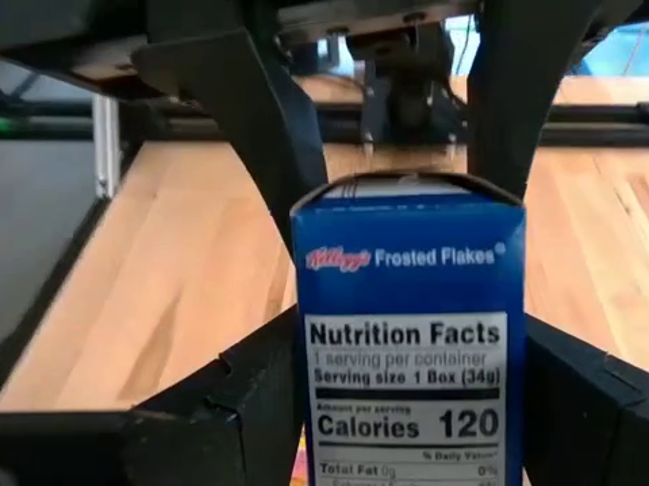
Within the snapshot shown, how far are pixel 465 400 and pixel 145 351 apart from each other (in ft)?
1.282

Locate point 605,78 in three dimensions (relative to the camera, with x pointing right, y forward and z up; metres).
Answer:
(0.437, 0.643, 0.257)

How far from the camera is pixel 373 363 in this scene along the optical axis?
0.081m

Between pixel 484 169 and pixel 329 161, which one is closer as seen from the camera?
pixel 484 169

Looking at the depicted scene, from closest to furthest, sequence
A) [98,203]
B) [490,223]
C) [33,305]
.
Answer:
[490,223] → [33,305] → [98,203]

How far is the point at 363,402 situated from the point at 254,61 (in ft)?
0.247

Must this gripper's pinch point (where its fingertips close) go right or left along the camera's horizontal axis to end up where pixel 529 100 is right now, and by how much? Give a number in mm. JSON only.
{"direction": "right", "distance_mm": 25}

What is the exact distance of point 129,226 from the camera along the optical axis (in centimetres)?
52.3

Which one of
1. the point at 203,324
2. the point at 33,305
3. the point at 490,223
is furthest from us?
the point at 33,305

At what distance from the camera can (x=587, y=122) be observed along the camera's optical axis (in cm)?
57.9

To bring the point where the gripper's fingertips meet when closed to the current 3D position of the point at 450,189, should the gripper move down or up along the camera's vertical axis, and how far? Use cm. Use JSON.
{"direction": "up", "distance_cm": 2.9}

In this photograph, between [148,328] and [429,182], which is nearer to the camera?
[429,182]

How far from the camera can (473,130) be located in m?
0.101

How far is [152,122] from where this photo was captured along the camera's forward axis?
61.0cm

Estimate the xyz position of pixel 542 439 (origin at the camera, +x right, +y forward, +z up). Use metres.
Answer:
(0.039, 0.074, -0.035)

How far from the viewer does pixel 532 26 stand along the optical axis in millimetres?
85

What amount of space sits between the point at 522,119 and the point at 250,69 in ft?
0.203

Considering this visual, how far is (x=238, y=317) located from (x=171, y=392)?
14.64 inches

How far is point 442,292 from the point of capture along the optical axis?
3.05 inches

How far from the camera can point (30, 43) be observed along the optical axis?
104 millimetres

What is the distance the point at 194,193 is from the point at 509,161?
19.60 inches

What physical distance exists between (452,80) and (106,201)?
19.06 inches

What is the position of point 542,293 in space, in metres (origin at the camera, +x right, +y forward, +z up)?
(0.217, 0.416, -0.050)

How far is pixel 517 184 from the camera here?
9.9 cm

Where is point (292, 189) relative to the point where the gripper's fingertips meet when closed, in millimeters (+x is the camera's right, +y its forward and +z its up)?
(-28, 3, 32)

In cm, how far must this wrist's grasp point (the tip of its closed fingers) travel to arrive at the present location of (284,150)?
5.1
